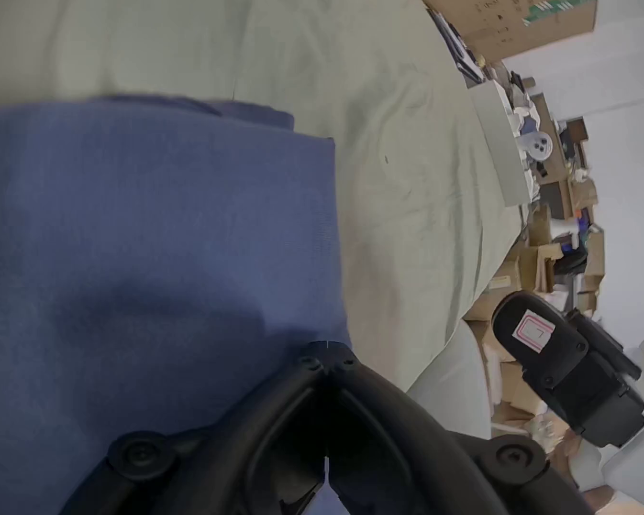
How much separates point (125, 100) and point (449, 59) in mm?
540

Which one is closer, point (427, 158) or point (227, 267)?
point (227, 267)

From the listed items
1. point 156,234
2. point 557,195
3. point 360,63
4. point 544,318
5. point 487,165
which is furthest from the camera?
point 557,195

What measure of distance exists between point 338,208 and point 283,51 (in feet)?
0.344

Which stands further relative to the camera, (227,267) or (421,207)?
(421,207)

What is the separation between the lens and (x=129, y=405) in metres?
0.075

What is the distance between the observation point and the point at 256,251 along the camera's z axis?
11.2 centimetres

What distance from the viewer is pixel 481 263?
33.4cm

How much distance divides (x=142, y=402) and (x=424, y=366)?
0.217 m

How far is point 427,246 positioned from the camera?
0.231m

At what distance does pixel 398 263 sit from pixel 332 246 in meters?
0.075

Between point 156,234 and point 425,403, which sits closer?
point 156,234

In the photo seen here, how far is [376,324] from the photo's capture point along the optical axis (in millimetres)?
177

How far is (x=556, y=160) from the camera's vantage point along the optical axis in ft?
3.164

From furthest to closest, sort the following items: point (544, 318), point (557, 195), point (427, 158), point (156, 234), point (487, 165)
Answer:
point (557, 195) → point (487, 165) → point (427, 158) → point (544, 318) → point (156, 234)

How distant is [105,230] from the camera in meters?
0.072

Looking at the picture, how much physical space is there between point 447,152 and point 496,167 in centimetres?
30.0

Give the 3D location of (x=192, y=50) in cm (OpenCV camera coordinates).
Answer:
(-6.5, -9.7, 9.5)

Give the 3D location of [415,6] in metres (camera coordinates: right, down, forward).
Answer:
(0.164, -0.439, 0.321)

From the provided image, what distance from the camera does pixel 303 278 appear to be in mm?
128

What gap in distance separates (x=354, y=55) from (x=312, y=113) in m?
0.090

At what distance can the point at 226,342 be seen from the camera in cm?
10.2

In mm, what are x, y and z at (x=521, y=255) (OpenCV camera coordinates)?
(912, 13, 1030)
